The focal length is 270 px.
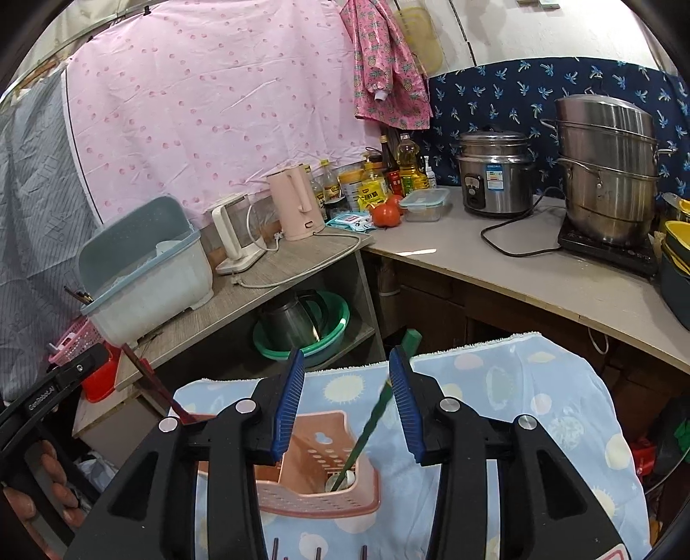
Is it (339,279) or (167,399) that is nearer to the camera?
(167,399)

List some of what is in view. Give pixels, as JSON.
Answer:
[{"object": "green chopstick", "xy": [375, 413]}]

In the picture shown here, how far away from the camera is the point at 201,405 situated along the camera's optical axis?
411mm

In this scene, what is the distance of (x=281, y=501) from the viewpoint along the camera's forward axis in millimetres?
192

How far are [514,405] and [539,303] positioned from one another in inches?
8.82

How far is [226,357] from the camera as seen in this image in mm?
939

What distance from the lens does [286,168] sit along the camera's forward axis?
0.75 m

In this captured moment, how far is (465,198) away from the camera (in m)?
0.74

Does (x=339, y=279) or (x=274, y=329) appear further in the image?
(x=339, y=279)

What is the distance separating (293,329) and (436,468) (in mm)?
660

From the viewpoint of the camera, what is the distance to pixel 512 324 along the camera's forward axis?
1.846 feet

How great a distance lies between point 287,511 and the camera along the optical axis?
22.4 cm

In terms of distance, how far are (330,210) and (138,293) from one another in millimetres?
720

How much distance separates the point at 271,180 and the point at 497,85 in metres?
0.88

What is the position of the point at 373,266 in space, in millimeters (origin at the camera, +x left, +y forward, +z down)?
(-93, 938, -85)

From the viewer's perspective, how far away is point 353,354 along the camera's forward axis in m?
0.95

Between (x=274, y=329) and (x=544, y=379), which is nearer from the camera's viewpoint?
(x=544, y=379)

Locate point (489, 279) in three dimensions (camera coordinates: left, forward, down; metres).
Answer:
(-0.285, 0.482, -0.020)
